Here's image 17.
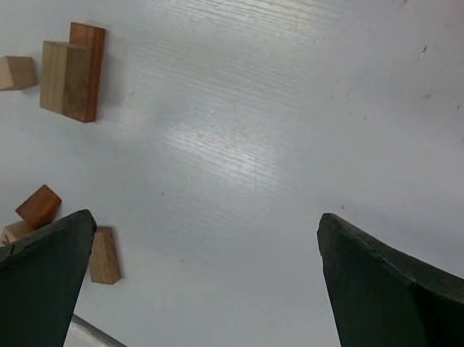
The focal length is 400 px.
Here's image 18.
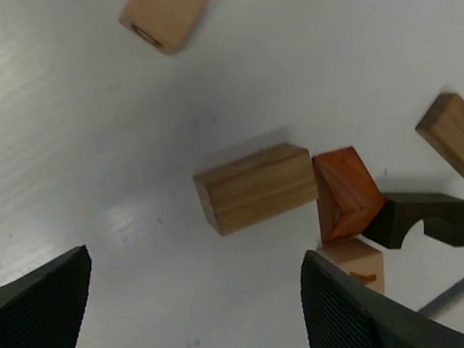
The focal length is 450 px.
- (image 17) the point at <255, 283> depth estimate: 354mm.
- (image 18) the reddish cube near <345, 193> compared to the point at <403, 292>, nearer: The reddish cube near <345, 193>.
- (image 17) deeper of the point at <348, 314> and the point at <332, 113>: The point at <332, 113>.
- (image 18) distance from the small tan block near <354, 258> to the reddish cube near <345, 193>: 39mm.
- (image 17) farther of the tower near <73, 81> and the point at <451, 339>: The tower near <73, 81>.
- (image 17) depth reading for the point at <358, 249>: 105mm.
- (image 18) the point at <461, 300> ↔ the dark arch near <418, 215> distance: 106mm.
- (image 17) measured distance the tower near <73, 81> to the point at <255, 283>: 241mm.
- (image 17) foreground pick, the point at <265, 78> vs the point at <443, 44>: The point at <443, 44>.
